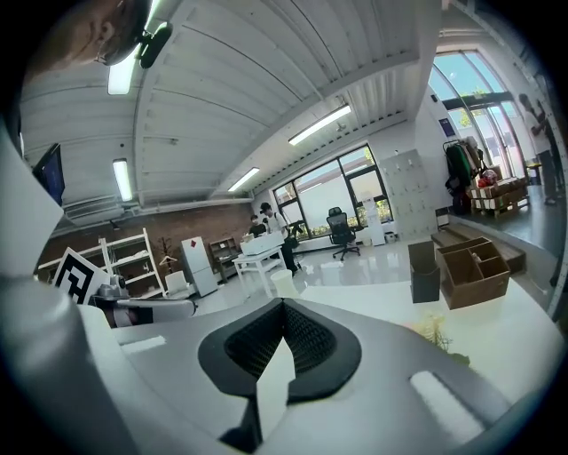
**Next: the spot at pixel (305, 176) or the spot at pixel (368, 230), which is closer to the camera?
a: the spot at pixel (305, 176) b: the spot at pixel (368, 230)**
b

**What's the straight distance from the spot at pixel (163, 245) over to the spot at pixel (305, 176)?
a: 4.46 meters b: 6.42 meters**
a

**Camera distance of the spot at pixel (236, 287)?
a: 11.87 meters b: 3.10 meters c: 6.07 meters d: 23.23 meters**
b

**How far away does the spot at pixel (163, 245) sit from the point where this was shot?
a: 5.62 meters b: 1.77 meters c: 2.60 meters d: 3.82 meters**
c

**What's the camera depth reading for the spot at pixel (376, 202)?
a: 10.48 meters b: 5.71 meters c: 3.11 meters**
c

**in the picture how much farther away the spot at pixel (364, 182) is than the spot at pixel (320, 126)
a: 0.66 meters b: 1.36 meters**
b

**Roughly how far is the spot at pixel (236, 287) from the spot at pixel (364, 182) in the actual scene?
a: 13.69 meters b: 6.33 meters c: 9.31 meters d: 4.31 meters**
d

